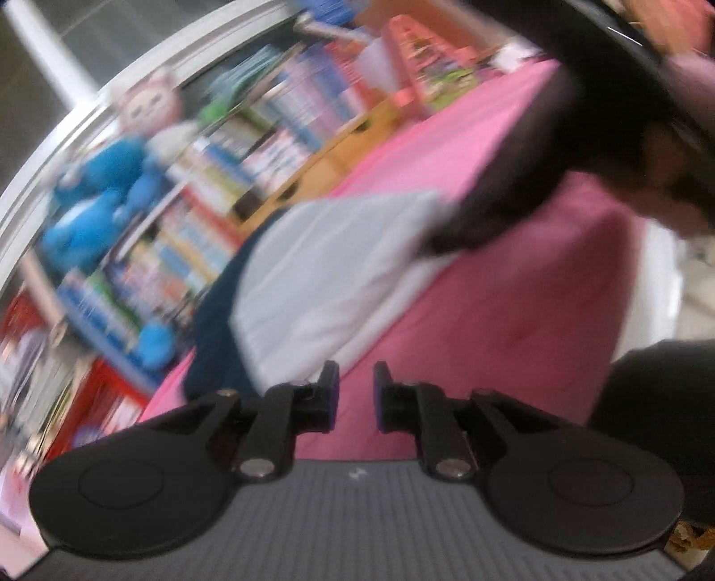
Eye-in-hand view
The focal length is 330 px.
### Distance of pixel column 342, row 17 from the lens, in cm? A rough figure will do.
Around 61cm.

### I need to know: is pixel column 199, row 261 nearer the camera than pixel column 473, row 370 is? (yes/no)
No.

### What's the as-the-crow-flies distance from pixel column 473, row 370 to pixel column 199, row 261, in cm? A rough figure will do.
Around 60cm.

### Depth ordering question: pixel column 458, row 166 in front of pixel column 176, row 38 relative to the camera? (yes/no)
Yes.

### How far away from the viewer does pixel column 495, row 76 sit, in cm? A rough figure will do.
Around 57cm.

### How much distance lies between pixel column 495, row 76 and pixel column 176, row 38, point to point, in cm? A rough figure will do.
Around 81cm.

